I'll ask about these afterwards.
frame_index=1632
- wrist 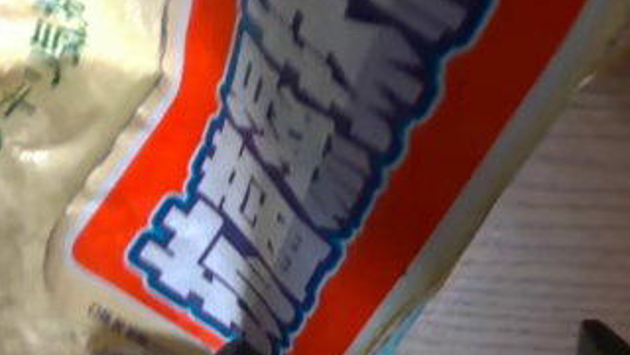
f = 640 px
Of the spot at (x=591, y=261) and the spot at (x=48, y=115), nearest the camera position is the spot at (x=48, y=115).
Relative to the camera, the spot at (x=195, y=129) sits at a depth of 10 cm.
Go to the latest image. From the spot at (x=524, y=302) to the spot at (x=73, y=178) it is 10 cm.
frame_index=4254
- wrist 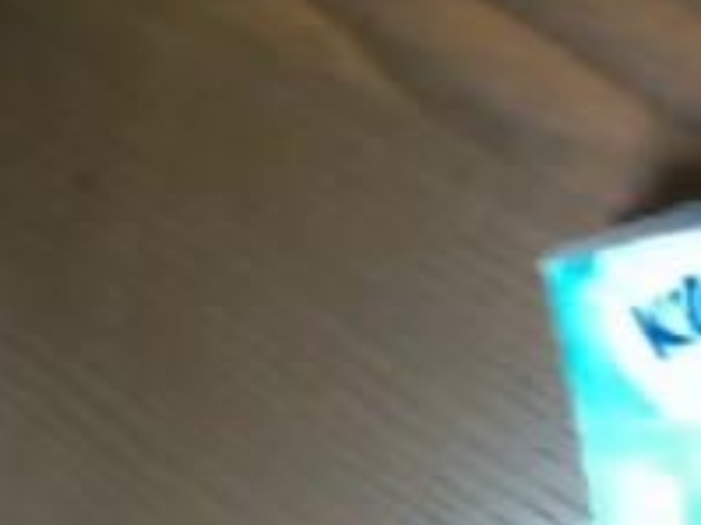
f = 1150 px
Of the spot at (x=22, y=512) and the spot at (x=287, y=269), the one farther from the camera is the spot at (x=22, y=512).
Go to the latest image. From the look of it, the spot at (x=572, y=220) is 17 cm from the camera.
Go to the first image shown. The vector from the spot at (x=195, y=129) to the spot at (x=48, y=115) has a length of 3 cm.
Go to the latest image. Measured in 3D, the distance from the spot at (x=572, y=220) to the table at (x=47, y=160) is 10 cm.
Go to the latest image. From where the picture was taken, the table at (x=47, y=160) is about 23 cm away.
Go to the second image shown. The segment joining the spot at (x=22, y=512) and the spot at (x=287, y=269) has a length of 7 cm.
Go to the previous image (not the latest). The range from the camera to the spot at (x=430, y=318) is 15 cm.
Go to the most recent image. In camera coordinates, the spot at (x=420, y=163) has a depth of 19 cm.
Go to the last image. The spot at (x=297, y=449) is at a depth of 20 cm.
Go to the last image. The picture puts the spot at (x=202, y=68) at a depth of 21 cm.
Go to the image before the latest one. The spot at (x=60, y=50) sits 11 cm from the camera.
